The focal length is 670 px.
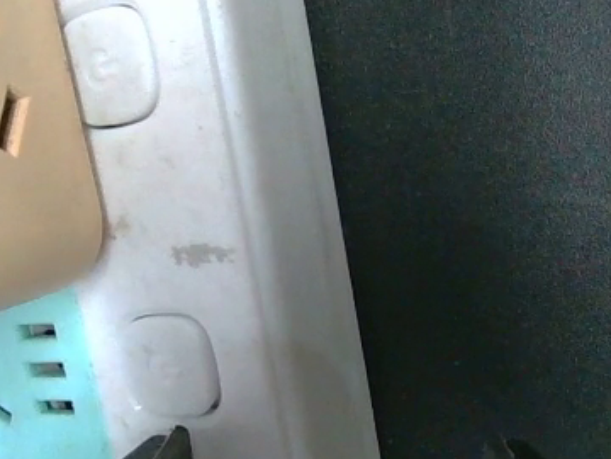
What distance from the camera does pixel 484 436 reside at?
0.109m

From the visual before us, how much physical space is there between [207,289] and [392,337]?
37 mm

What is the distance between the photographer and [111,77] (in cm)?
9.1

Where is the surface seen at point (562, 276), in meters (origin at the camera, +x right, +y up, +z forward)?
(0.039, -0.007, 0.099)

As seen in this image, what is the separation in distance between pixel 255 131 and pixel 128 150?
0.019 m

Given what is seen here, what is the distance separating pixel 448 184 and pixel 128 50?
0.051 metres

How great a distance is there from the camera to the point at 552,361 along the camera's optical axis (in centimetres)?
10.2

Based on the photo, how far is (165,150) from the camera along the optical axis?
8.9cm

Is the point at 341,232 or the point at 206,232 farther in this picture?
the point at 341,232

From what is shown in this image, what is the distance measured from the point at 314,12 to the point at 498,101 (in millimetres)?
33

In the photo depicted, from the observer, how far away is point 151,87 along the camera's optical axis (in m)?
0.088

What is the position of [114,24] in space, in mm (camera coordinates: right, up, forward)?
(-25, 27, 89)

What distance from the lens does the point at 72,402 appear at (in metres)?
0.105

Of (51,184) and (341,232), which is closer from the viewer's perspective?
(51,184)

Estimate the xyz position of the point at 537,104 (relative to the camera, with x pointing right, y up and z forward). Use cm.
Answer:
(3.4, 1.8, 9.6)

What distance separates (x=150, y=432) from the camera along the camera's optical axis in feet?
0.325

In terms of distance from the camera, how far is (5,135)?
83 mm

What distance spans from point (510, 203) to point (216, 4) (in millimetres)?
51

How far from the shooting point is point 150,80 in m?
0.088

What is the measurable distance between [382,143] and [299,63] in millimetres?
19
